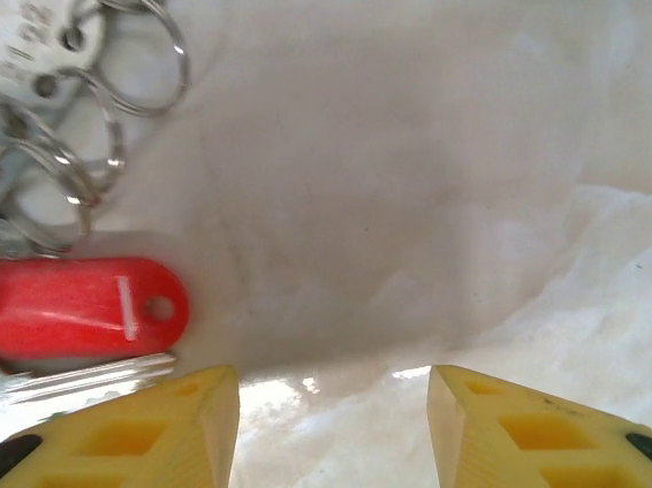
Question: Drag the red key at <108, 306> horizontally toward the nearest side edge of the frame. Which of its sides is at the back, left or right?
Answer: Right.

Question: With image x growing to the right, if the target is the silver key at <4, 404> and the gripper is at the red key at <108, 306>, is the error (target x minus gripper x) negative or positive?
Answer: Negative.

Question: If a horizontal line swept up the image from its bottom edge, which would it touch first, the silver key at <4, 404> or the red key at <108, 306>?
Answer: The silver key.

